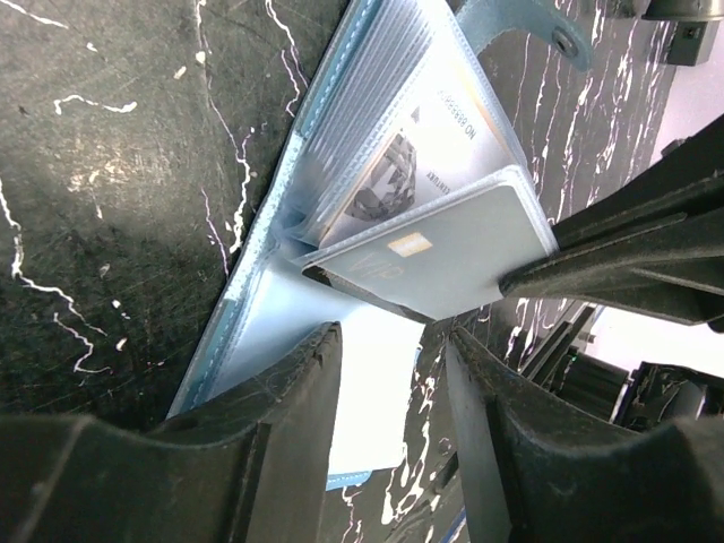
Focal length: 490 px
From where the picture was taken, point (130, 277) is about 10.0 centimetres away.
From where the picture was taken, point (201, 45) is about 9.6 centimetres away.
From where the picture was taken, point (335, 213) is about 11.6 centimetres away.
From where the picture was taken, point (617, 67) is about 32.6 centimetres away.
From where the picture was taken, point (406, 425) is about 23.1 centimetres away.
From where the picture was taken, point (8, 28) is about 7.4 centimetres away.
